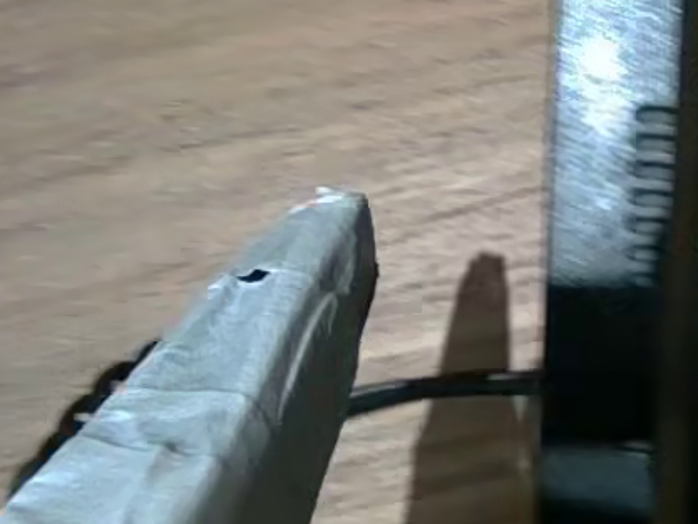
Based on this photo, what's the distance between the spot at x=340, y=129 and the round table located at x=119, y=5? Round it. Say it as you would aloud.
five centimetres
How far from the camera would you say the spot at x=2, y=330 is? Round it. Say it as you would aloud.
twenty-four centimetres
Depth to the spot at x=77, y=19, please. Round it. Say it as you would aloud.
twenty-four centimetres
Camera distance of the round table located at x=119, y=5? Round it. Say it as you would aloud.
twenty-four centimetres
